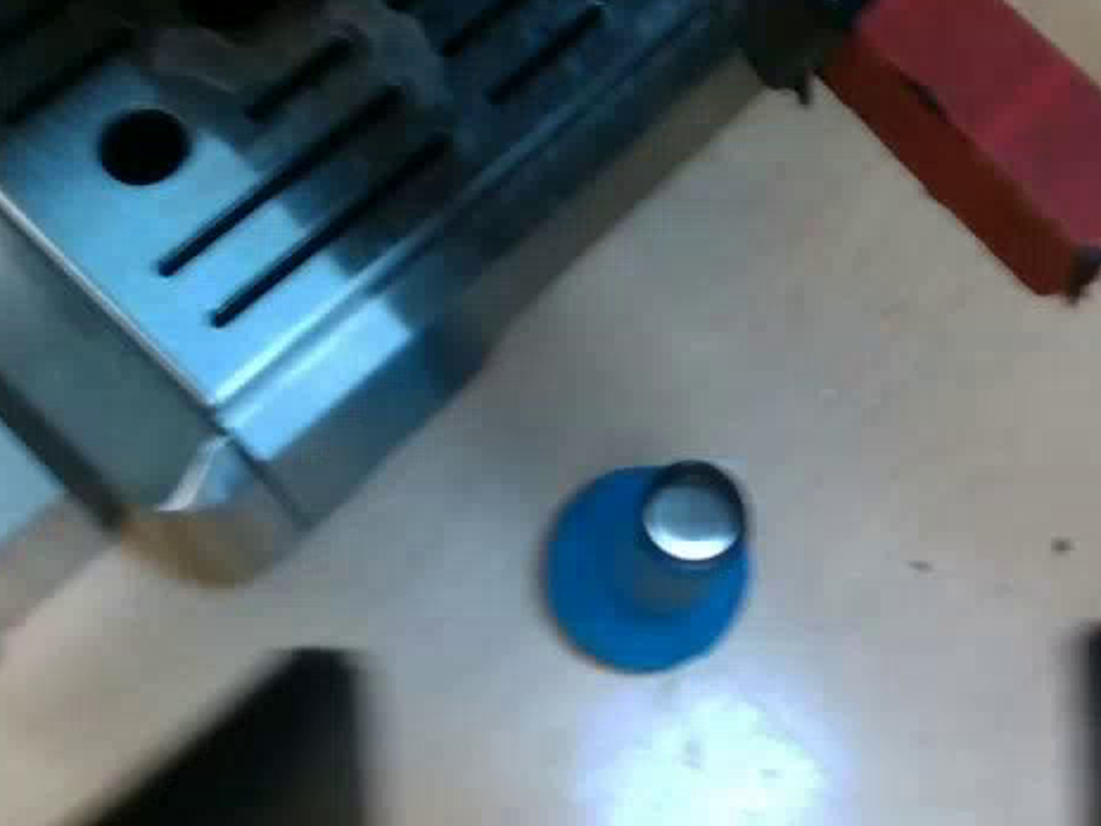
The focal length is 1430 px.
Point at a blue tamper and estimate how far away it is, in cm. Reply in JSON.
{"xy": [648, 568], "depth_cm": 29.7}
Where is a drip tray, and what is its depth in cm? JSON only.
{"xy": [269, 224], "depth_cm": 30.9}
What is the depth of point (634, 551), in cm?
29.8
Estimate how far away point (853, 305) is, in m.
0.390
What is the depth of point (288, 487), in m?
0.313
